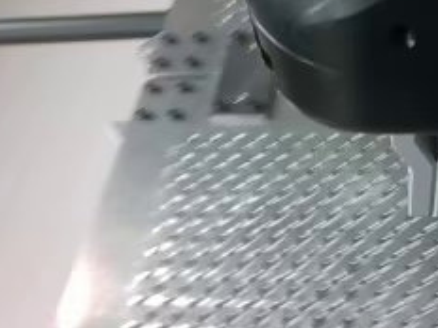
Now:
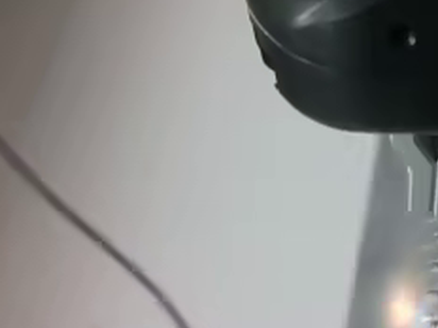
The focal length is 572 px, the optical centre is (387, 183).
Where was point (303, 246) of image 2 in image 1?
out of view
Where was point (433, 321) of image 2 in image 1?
out of view
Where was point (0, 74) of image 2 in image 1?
out of view
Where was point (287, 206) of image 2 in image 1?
out of view
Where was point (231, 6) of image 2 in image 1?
out of view
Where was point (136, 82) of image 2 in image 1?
out of view
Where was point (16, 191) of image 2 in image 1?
out of view
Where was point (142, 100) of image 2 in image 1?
out of view
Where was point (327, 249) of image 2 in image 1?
out of view
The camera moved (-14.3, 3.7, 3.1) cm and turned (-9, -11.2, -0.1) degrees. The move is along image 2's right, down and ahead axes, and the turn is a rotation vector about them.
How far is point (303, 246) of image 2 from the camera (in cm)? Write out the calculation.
Same point in image 1: out of view, so can't triangulate
Estimated depth ≈ 42.4 cm
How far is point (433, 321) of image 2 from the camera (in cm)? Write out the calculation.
Same point in image 1: out of view, so can't triangulate
Estimated depth ≈ 37.0 cm
